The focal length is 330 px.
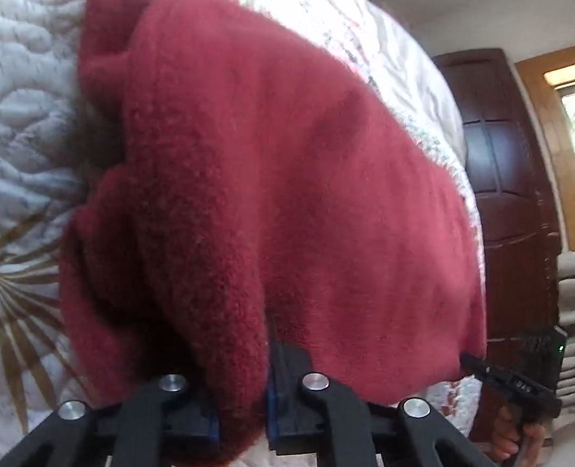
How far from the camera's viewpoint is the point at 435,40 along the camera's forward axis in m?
1.548

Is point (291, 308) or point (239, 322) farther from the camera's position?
point (291, 308)

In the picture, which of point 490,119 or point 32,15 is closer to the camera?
point 32,15

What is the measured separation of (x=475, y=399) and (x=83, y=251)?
31.80 inches

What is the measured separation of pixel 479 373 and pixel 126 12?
1.568ft

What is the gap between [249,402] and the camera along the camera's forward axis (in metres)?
0.080

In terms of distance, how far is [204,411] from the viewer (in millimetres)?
74

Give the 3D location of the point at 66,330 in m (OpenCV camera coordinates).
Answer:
(-0.086, 0.039, 0.104)

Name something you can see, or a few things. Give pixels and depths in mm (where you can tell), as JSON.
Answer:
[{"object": "fuzzy dark-red garment", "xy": [269, 170]}, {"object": "dark wooden door", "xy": [505, 170], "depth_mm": 1100}]

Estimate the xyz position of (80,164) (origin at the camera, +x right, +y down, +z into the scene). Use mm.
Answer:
(-88, -30, 118)

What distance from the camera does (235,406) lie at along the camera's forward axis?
0.078 metres

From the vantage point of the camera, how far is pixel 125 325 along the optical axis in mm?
108

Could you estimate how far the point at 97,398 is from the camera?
0.359 ft

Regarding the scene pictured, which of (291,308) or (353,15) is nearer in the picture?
(291,308)

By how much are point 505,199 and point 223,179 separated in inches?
51.92

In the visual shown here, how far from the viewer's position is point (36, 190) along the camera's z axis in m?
0.102

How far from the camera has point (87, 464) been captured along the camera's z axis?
0.166 ft
